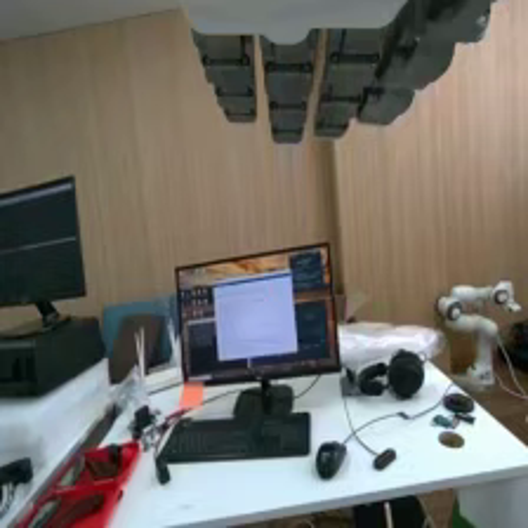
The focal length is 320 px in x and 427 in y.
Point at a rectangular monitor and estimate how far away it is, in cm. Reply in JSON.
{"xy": [269, 317], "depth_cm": 110.5}
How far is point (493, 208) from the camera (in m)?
2.563
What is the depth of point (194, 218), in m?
2.646
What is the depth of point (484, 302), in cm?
249.6
